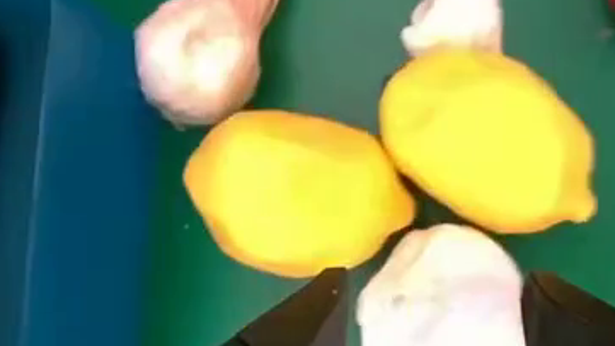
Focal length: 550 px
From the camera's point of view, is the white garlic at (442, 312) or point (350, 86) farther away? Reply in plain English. The more distant is point (350, 86).
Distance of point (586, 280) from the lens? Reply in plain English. Looks like 17.8 centimeters.
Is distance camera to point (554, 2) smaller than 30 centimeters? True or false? true
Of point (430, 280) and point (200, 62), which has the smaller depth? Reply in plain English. Closer: point (430, 280)
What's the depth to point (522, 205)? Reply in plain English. Roughly 14.4 centimeters.
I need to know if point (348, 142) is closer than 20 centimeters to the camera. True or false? true
